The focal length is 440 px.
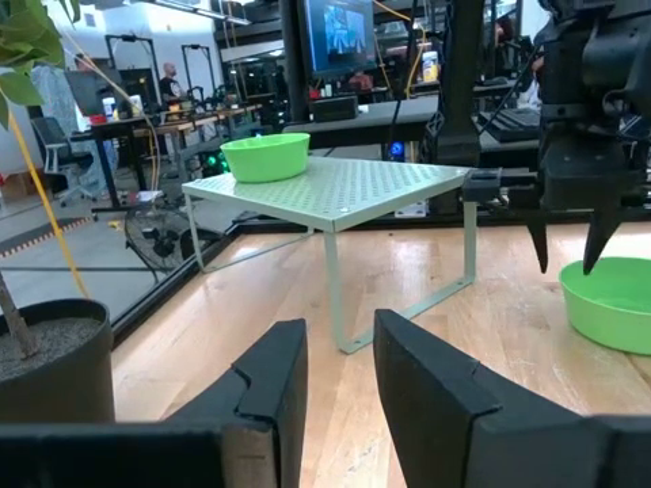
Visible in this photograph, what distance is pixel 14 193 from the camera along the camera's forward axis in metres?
4.983

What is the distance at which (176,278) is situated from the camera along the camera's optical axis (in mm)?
613

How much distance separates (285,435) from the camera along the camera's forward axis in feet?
0.220

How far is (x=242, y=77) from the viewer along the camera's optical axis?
13.996 feet

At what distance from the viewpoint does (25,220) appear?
438.2cm

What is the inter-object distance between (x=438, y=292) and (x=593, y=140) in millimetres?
223

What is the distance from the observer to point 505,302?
48.2 centimetres

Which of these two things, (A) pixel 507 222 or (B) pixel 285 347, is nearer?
(B) pixel 285 347

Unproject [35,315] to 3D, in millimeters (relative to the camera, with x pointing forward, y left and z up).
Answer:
(360, 251, -62)

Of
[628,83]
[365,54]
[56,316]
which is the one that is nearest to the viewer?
[628,83]

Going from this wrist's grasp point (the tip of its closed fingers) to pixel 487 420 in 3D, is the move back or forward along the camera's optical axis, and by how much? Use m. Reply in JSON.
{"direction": "back", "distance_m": 0.052}

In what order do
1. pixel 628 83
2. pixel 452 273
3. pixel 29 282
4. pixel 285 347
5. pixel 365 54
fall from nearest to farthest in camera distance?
1. pixel 285 347
2. pixel 628 83
3. pixel 452 273
4. pixel 365 54
5. pixel 29 282

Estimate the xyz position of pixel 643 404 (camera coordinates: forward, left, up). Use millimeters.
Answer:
(327, -227, -115)

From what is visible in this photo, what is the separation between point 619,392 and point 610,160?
0.568ft

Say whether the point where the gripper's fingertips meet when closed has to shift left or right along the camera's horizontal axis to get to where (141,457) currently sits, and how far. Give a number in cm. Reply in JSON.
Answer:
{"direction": "left", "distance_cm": 1.7}

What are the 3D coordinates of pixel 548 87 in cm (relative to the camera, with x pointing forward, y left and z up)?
(36.3, -17.7, 12.5)

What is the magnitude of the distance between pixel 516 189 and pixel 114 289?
2539mm

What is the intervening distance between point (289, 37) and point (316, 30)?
0.218 ft

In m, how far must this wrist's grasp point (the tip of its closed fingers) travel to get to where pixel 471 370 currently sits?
0.042

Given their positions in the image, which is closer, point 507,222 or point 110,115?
point 507,222

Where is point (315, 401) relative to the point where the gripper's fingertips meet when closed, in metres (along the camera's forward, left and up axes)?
(0.251, 0.011, -0.110)

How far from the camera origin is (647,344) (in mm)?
369

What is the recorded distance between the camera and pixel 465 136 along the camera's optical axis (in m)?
0.670

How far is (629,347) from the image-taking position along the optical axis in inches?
14.82

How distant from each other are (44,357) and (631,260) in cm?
53.7

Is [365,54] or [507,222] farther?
[365,54]

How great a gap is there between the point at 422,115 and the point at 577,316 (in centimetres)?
76.1
